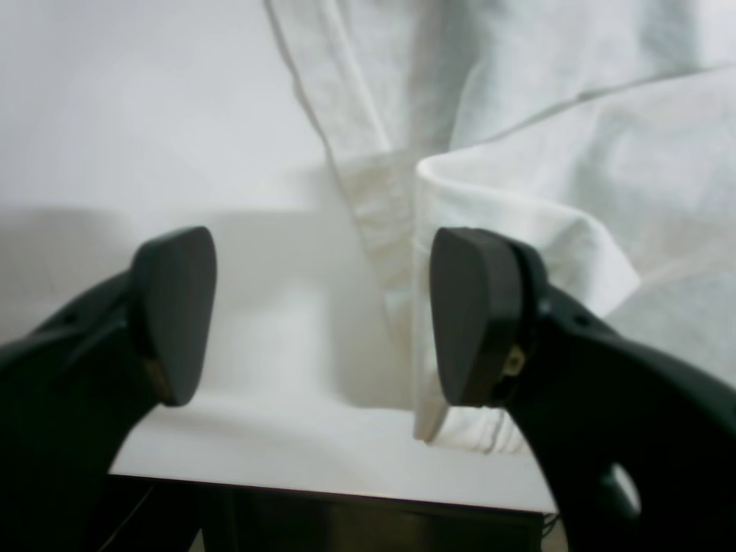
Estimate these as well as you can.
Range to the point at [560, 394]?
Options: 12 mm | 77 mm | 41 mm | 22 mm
77 mm

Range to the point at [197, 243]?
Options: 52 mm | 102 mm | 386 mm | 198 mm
102 mm

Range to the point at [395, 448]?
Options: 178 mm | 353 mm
178 mm

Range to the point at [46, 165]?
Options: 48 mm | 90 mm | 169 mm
169 mm

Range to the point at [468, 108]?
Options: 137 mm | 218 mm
137 mm

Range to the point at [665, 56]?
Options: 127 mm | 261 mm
127 mm

